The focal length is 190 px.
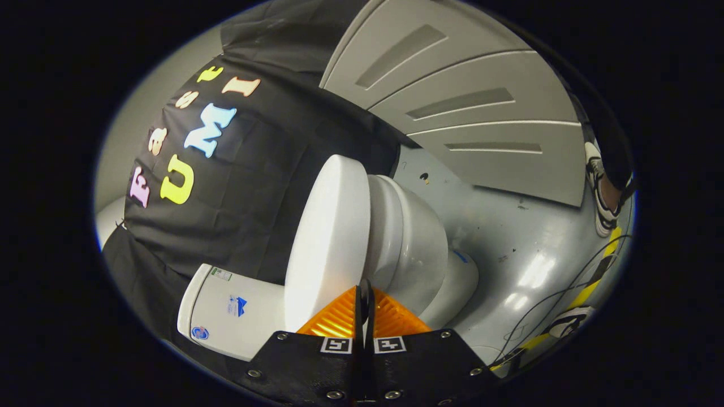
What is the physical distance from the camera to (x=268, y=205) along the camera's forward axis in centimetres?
89.6

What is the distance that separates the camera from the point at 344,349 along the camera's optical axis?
60mm

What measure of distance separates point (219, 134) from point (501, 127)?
1217 mm

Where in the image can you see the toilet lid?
[330,237]

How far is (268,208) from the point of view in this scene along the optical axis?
35.44 inches

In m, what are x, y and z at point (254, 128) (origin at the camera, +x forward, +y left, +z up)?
(0.776, 0.611, 0.516)

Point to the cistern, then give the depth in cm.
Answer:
[232,307], 28.1 cm

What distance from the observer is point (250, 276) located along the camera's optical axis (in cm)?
91.9

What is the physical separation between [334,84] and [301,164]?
0.726 meters

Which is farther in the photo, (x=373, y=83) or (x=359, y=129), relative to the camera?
(x=359, y=129)

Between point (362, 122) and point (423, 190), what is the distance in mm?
633

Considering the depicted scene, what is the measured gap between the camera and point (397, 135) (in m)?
0.979

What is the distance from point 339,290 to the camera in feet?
0.432

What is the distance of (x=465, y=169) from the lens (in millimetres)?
370

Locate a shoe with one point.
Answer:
(594, 182)

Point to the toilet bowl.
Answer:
[416, 249]

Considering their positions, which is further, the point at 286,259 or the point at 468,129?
the point at 286,259

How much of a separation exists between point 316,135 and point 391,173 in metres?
0.504

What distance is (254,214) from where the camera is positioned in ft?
2.893

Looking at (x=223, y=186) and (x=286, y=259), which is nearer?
(x=223, y=186)

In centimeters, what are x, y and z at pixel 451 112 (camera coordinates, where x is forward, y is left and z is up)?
(20.2, -11.6, 15.6)
